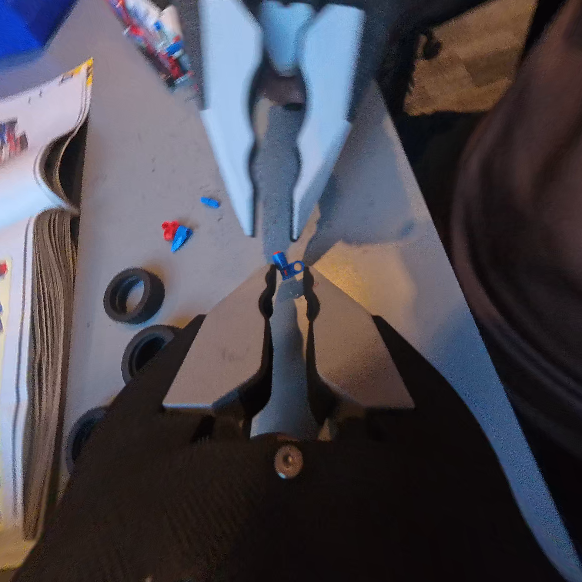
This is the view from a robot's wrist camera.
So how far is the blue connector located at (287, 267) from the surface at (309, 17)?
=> approximately 122 millimeters
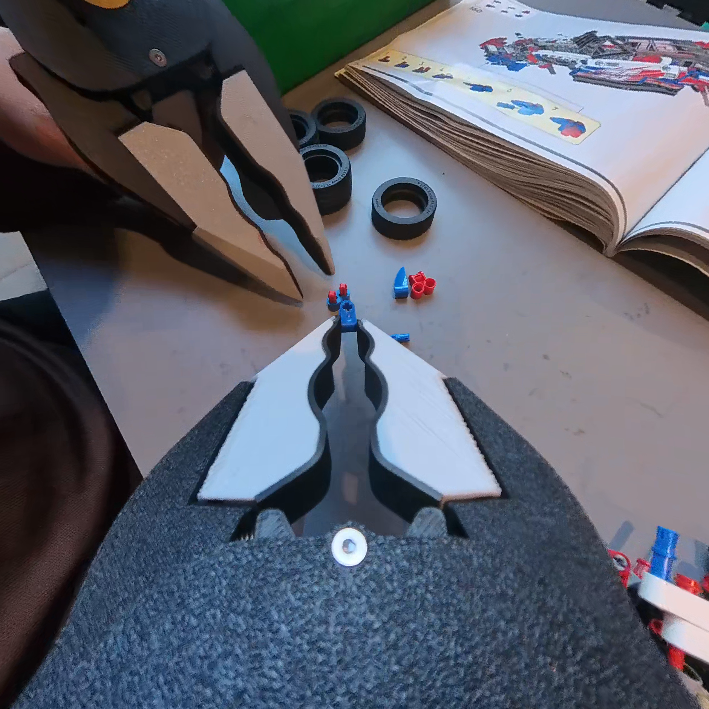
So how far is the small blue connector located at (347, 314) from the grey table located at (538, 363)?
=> approximately 114 millimeters
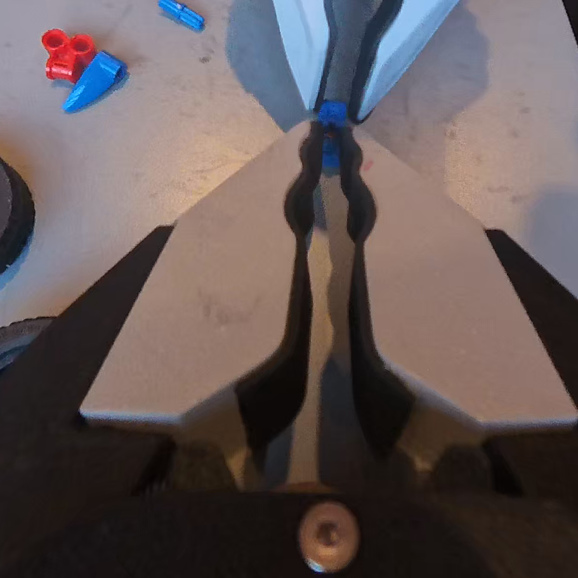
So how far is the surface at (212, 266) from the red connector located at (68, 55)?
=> approximately 112 millimeters
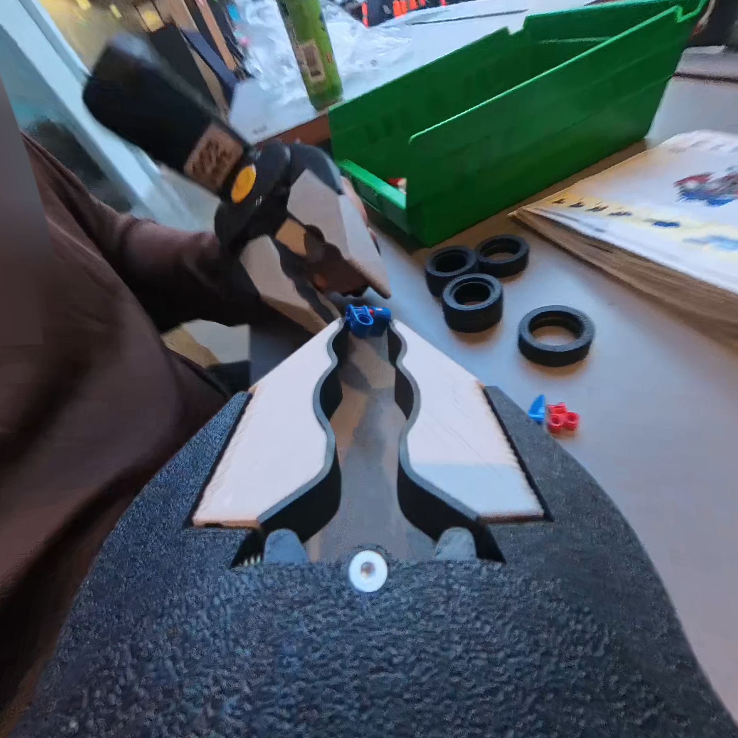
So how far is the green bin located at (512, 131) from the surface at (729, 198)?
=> approximately 157 millimeters
